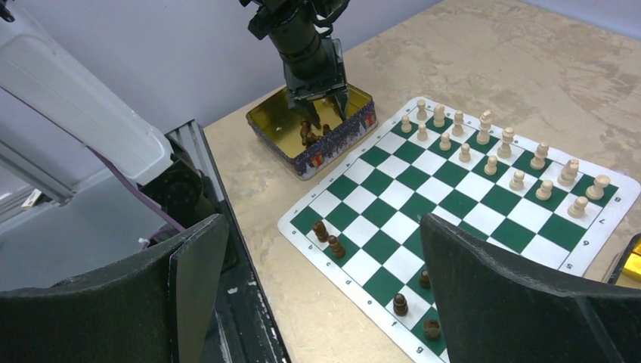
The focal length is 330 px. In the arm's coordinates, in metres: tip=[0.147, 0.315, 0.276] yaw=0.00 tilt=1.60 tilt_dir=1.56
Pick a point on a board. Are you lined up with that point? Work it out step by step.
Board: at (399, 179)
Where the gripper would land if it went straight down: (392, 357)
Error right in the image ≈ 0.041 m
Error up in the image ≈ 0.234 m
Image right, in the arm's axes = (cos(yaw), sin(yaw)) = (cos(0.00), sin(0.00)) = (1.000, 0.000)
Image up, in the arm's axes = (-sin(yaw), cos(yaw)) = (0.000, 1.000)
Move = error right · image right + error up · image up = 0.041 · (1.000, 0.000) + 0.234 · (0.000, 1.000) = (0.041, 0.234) m
Goal = tip + move = (0.147, 0.315) + (0.041, 0.234) = (0.188, 0.549) m
Length of the move = √(0.041² + 0.234²) = 0.238 m
Lined up (within 0.02 m)? 0.238 ≥ 0.02, so no
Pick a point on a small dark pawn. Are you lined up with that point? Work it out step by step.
Small dark pawn: at (399, 302)
Where the gripper would land if it went straight down: (392, 357)
Error right in the image ≈ 0.017 m
Error up in the image ≈ 0.044 m
Image right, in the arm's axes = (cos(yaw), sin(yaw)) = (cos(0.00), sin(0.00)) = (1.000, 0.000)
Image up, in the arm's axes = (-sin(yaw), cos(yaw)) = (0.000, 1.000)
Move = error right · image right + error up · image up = 0.017 · (1.000, 0.000) + 0.044 · (0.000, 1.000) = (0.017, 0.044) m
Goal = tip + move = (0.147, 0.315) + (0.017, 0.044) = (0.164, 0.359) m
Length of the move = √(0.017² + 0.044²) = 0.047 m
Lined up (within 0.02 m)? 0.047 ≥ 0.02, so no
